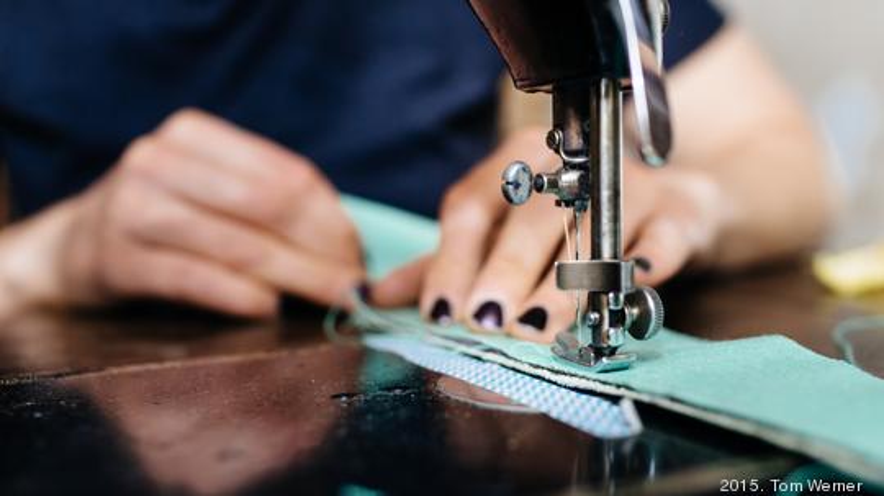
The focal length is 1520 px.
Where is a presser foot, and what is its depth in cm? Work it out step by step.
Position in the image: (590, 354)
Endpoints: (554, 344), (629, 365)
Size in the image = √((629 − 554)² + (365 − 344)²) = 78 px
Physical size ≈ 1.8 cm
Distance = focal length × physical size / size in the image = 1520 × 1.8 / 78 = 35.1 cm
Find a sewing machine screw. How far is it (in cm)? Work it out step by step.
Position in the image: (644, 313)
Endpoints: (642, 288), (645, 338)
Size in the image = √((645 − 642)² + (338 − 288)²) = 50 px
Physical size ≈ 1.1 cm
Distance = focal length × physical size / size in the image = 1520 × 1.1 / 50 = 33.4 cm
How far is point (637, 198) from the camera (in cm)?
45.8
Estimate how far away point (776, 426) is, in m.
0.288
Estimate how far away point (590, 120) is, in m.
0.333
